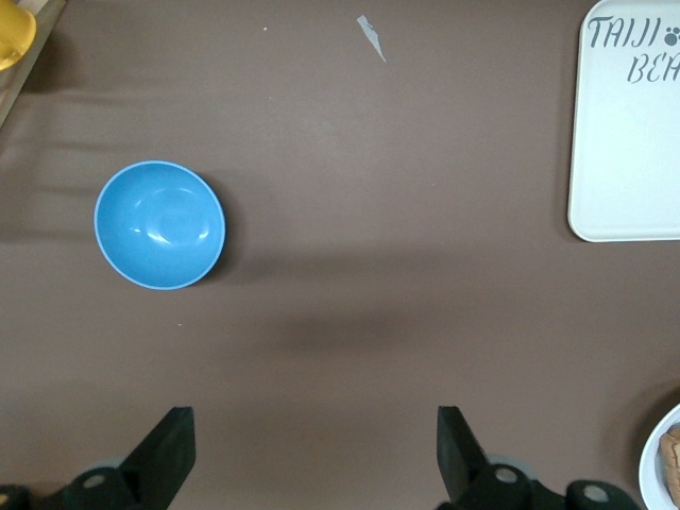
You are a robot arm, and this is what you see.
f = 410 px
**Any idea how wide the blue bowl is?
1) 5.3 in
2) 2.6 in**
1

